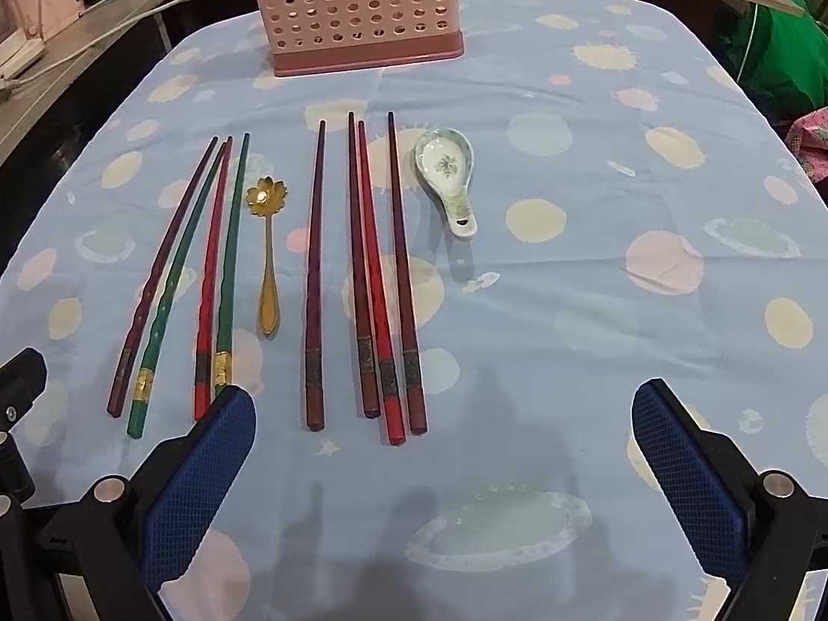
**Question:** Which side of the photo is the gold flower-bowl spoon located at (267, 251) on, left or right?
**Answer:** left

**Question:** If a scanner bar swept this photo starting at its right side, which would it pass over sooner, the white ceramic spoon located at (448, 176) or the gold flower-bowl spoon located at (267, 251)?
**Answer:** the white ceramic spoon

